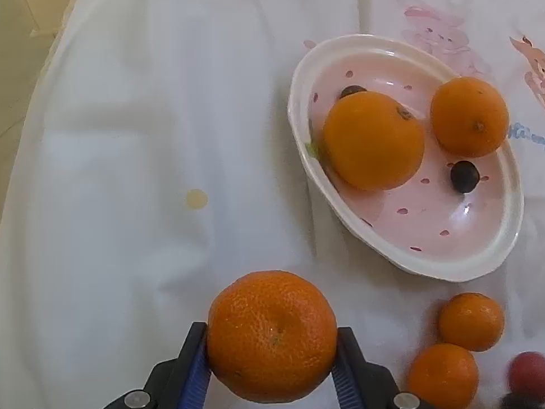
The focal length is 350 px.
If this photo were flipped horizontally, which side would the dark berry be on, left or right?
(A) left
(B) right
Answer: A
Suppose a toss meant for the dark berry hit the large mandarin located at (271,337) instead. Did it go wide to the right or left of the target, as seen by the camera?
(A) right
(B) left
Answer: B
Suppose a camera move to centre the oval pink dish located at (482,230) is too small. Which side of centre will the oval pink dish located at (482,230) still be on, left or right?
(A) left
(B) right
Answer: B
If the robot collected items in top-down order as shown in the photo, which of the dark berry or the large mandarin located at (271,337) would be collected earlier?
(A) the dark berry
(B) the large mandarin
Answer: A
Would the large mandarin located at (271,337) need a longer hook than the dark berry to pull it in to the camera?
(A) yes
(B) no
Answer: B
